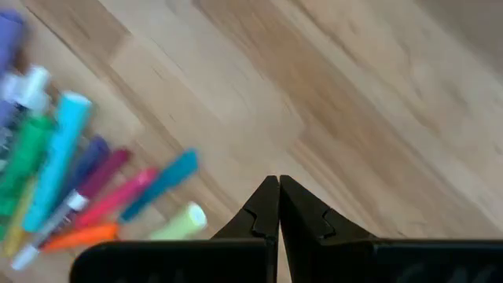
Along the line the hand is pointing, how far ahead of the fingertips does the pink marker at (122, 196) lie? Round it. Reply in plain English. For the fingertips to be even with the pink marker at (122, 196), the arm must advance 7 centimeters.
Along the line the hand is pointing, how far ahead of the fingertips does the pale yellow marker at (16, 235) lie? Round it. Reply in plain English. For the fingertips to be even with the pale yellow marker at (16, 235), the arm must advance 8 centimeters.
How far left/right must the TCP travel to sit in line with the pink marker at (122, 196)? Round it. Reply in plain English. In the left-right direction, the pink marker at (122, 196) is displaced from the claw by 11 centimeters left.
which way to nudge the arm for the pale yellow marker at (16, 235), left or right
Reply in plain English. The pale yellow marker at (16, 235) is positioned to the gripper's left.
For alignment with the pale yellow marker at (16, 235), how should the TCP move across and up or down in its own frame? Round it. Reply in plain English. The in-plane displacement from the gripper axis to the pale yellow marker at (16, 235) amounts to 22 centimeters left and 10 centimeters down.
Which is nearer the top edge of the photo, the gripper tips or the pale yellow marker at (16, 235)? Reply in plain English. The gripper tips are nearer the top of the photo than the pale yellow marker at (16, 235).
